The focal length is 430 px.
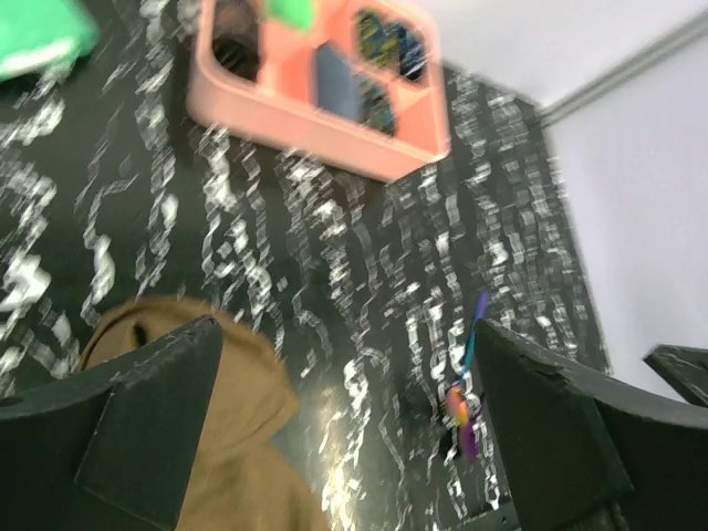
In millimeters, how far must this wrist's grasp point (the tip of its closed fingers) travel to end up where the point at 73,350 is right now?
295

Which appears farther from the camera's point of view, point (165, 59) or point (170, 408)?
point (165, 59)

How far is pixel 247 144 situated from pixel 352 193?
14.1 centimetres

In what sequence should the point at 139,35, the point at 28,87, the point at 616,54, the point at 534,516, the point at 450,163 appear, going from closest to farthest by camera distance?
1. the point at 534,516
2. the point at 28,87
3. the point at 139,35
4. the point at 450,163
5. the point at 616,54

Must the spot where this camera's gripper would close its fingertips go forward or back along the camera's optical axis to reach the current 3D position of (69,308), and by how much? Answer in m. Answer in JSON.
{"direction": "forward", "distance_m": 0.196}

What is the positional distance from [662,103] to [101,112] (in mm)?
897

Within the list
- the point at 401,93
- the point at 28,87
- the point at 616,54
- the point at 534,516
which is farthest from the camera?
the point at 616,54

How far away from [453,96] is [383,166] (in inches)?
10.84

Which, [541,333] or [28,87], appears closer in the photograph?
[28,87]

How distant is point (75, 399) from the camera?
0.073m

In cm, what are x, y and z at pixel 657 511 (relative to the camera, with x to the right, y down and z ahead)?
(4.5, 3.6, 6.3)

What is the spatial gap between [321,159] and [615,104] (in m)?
0.666

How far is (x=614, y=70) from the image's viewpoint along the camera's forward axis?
83.4 cm

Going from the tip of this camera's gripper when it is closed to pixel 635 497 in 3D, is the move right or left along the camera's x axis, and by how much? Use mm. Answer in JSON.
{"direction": "right", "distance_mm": 45}

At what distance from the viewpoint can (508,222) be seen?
2.367 feet

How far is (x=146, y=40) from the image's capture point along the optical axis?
1.459 feet

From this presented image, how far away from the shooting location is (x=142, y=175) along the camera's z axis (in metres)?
0.405

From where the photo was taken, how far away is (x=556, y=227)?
807 millimetres

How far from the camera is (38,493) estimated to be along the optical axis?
0.064m

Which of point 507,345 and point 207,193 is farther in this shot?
point 207,193

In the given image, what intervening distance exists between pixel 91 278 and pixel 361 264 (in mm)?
282

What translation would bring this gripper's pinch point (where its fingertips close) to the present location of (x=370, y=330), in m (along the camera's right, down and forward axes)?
(0.019, 0.052, 0.356)

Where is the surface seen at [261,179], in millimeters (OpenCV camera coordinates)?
(-104, -99, 477)

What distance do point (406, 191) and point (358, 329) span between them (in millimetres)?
216

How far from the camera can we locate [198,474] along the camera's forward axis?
364mm

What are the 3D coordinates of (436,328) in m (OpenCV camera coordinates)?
(0.106, 0.076, 0.565)

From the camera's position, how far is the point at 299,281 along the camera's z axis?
47.0 cm
